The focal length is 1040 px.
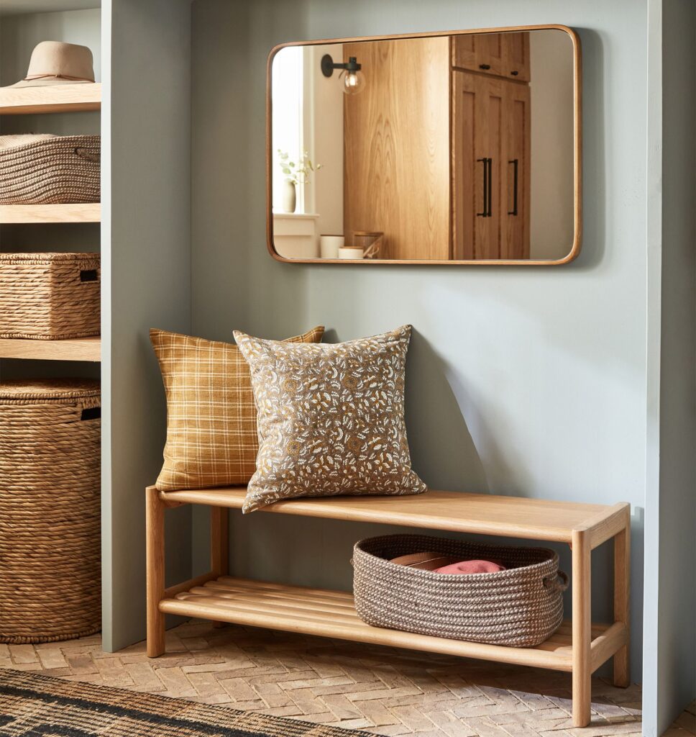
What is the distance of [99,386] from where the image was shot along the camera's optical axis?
143 inches

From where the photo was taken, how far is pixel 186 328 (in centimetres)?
377

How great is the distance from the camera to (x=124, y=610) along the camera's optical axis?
11.4 ft

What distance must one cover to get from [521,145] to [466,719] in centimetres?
169

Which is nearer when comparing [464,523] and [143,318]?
[464,523]

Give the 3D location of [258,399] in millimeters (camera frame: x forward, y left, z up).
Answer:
(3229, 277, -97)

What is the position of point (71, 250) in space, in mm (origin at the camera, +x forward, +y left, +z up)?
(3912, 1036, 443)

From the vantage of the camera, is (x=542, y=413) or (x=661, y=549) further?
(x=542, y=413)

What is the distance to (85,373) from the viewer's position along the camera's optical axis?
3.98 metres

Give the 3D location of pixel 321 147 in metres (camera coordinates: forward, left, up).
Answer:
(3.47, 0.09, 0.73)

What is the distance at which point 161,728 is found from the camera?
2814 millimetres

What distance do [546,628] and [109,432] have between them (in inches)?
58.9

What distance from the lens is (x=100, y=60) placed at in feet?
12.8

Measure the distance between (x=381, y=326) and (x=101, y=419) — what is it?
97 centimetres

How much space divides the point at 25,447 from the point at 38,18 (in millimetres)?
1654

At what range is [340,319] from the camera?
357cm

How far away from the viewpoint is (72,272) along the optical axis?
3.50 m

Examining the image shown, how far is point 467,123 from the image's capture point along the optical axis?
3254 mm

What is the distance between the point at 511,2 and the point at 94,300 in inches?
66.2

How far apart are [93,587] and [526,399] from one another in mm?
1595
